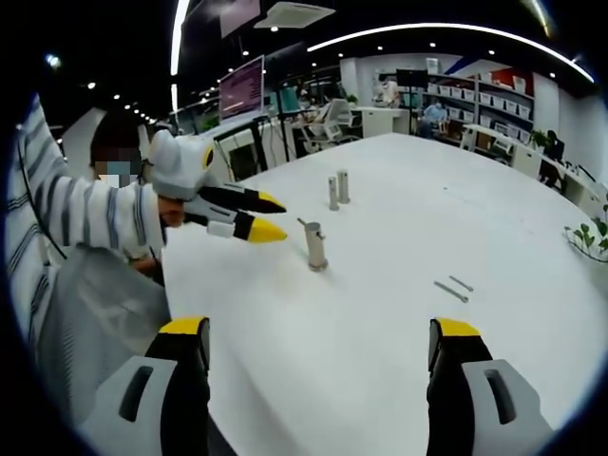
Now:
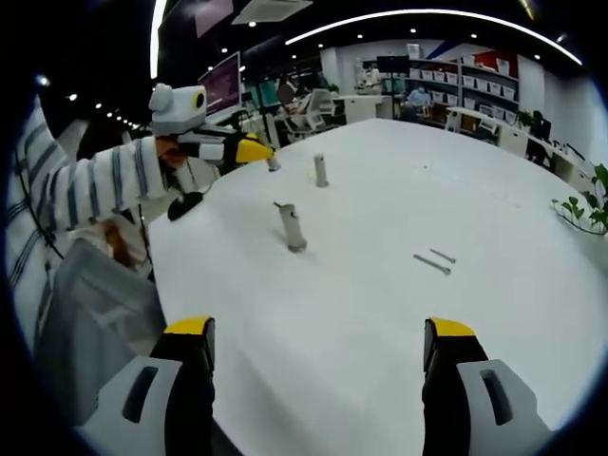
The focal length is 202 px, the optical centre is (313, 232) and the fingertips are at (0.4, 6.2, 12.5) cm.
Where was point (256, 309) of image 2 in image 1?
[272, 327]
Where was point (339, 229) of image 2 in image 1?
[361, 250]
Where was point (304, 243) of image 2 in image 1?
[325, 263]
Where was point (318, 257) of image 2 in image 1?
[338, 278]
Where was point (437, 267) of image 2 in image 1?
[456, 295]
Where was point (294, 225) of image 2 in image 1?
[317, 244]
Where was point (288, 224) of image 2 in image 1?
[311, 243]
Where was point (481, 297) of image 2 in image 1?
[494, 326]
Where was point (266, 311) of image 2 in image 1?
[283, 330]
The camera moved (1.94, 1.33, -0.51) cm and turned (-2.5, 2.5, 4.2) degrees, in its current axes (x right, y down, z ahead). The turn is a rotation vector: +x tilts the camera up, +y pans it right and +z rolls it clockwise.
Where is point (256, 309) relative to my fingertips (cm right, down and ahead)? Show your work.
Same point in image 1: (272, 327)
Lens distortion: too large to triangulate
Estimated depth ≈ 21.0 cm
Right of the camera ≈ -6.5 cm
Down from the camera ≈ 8.7 cm
Offset = (right, down, depth) − fingertips = (-6.5, 8.7, 21.0) − (0.4, 6.2, 12.5) = (-6.9, 2.5, 8.5) cm
Would the fingertips close on that exact spot? no
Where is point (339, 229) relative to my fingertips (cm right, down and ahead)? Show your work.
Same point in image 1: (361, 250)
Lens distortion: small
Corrected for the turn = (361, 250) rotated by (2.5, -2.5, -4.2) degrees = (353, 238)
Parallax in x = 353 − 339 = 14 px
Pixels from centre = 353 − 313 = 40 px
Depth = (focal length × move right − pixels from centre × move ahead) ÷ parallax = (202 × 1.94 − 40 × (-0.51)) ÷ 14 = (391.88 − (-20.4)) ÷ 14 = 412.28 ÷ 14 = 29.4 cm
Right of the camera = (x − centre x) × depth ÷ focal length = (339 − 313) × 29.4 ÷ 202 = 3.8 cm
Down from the camera = (y − centre y) × depth ÷ focal length = (229 − 232) × 29.4 ÷ 202 = -0.4 cm
Offset = (right, down, depth) − fingertips = (3.8, -0.4, 29.4) − (0.4, 6.2, 12.5) = (3.4, -6.6, 16.9) cm
Would the fingertips close on that exact spot? no
